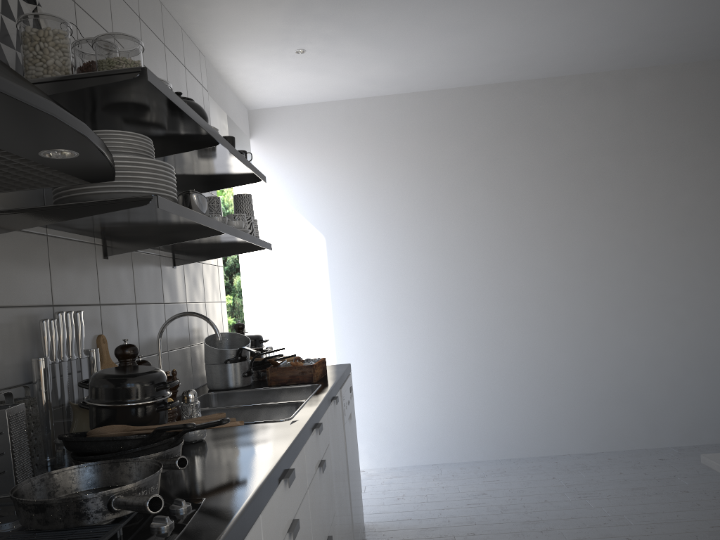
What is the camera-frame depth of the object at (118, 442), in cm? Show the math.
Opposite edges: (59, 436), (195, 425)
Real size across the view ≈ 29.6 cm
Size in pixels = sqrt((195 - 59)^2 + (436 - 425)^2) = 136 px
Focal length ≈ 620 px
Distance = focal length * real size / size in pixels = 620 * 29.6 / 136 = 134.9 cm
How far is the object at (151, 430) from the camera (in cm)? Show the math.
Opposite edges: (87, 434), (242, 421)
Real size across the view ≈ 33.9 cm
Size in pixels = sqrt((242 - 87)^2 + (434 - 421)^2) = 156 px
Distance = focal length * real size / size in pixels = 620 * 33.9 / 156 = 134.7 cm
